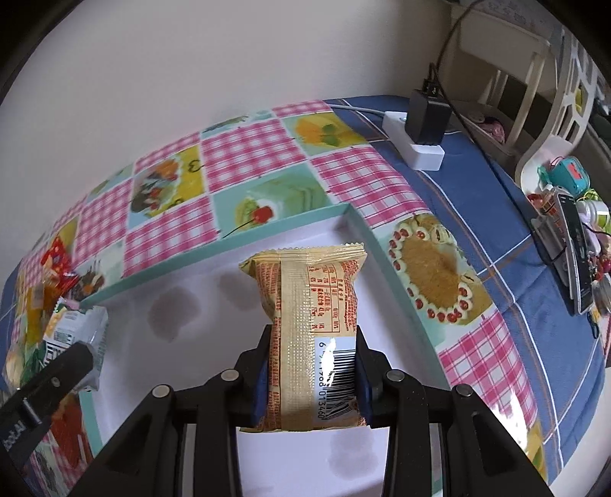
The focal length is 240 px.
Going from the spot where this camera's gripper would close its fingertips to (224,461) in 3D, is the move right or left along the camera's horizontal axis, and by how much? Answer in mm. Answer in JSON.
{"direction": "left", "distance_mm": 22}

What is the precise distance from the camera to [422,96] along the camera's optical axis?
7.41 inches

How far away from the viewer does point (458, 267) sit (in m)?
0.185

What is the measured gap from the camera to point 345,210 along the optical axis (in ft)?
0.636

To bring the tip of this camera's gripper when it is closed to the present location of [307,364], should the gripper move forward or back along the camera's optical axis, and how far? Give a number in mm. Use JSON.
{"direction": "back", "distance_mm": 44}

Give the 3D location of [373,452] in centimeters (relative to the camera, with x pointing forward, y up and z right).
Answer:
(12.4, -12.8, 4.5)

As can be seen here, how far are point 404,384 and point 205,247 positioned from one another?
16.7cm

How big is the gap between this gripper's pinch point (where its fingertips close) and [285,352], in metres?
0.044

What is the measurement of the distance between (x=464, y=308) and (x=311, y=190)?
188 millimetres

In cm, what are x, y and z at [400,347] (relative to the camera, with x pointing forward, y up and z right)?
(15.8, -5.8, 6.7)

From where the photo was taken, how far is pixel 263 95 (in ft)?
1.021

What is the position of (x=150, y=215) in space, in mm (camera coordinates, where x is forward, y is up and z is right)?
(237, 67, -197)

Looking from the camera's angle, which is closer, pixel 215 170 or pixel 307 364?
pixel 307 364

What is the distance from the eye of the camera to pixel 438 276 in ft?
0.600

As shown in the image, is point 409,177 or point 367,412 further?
point 409,177

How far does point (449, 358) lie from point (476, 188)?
9.07 inches

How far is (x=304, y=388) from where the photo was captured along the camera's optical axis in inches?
3.25

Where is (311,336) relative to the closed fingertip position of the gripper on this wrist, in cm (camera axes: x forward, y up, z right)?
(-4.0, 1.0, 0.0)

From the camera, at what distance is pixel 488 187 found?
0.246 meters

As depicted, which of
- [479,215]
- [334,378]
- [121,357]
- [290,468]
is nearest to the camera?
[334,378]

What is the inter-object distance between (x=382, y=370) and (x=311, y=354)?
2.8cm

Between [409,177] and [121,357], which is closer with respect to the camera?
[121,357]

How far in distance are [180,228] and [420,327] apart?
0.244m

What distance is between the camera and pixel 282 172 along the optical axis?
0.254 m

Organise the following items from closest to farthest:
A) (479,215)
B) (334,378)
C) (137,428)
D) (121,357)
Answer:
(137,428) < (334,378) < (121,357) < (479,215)

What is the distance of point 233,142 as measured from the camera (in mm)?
286

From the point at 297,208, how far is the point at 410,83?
44.7 cm
